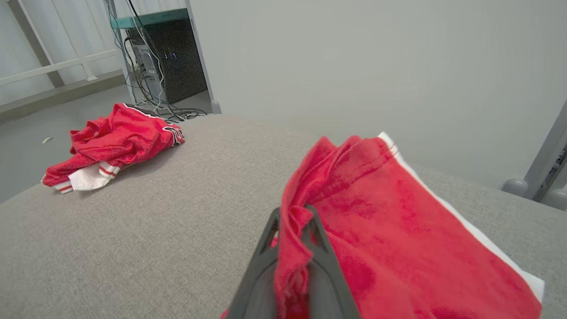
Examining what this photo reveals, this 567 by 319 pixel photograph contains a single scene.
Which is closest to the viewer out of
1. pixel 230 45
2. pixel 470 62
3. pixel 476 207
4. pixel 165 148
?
pixel 476 207

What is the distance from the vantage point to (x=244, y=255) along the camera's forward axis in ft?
0.722

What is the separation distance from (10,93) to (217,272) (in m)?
2.575

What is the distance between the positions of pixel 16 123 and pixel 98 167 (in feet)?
6.751

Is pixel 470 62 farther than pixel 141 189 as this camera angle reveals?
Yes

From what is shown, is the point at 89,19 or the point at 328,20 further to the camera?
the point at 89,19

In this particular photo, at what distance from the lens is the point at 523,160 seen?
0.465 meters

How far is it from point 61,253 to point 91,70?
2.460 meters

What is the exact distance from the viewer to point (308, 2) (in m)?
0.621

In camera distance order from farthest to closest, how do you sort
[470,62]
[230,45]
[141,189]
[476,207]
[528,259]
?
[230,45], [470,62], [141,189], [476,207], [528,259]

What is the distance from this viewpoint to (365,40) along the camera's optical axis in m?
0.573

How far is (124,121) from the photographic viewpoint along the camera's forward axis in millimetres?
397

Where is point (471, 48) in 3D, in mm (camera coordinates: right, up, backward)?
(325, 192, -456)

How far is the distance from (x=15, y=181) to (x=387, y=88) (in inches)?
58.59

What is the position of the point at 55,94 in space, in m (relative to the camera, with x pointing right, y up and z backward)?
(-1.675, 0.478, -1.969)

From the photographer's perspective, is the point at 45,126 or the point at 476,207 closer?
the point at 476,207

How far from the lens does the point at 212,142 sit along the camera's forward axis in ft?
1.419

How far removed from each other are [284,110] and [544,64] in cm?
58.1

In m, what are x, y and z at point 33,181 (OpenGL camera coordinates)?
(-1.051, -0.089, -1.082)

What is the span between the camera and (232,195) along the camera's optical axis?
0.968ft

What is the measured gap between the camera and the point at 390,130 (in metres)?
0.615

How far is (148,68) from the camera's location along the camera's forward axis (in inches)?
64.59

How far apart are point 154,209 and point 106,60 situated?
2513 millimetres
